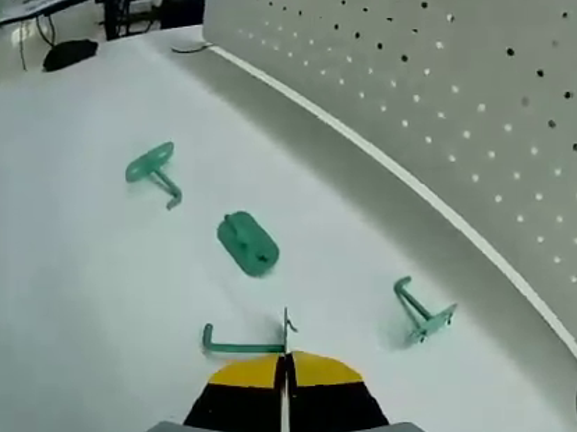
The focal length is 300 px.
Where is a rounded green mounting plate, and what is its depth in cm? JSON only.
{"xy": [248, 244], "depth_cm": 17.2}
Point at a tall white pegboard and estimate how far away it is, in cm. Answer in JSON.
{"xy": [505, 53], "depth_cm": 14.0}
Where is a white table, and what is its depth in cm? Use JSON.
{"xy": [71, 332], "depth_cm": 12.0}
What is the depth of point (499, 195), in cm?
19.2
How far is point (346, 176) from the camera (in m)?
0.25
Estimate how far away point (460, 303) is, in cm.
18.0
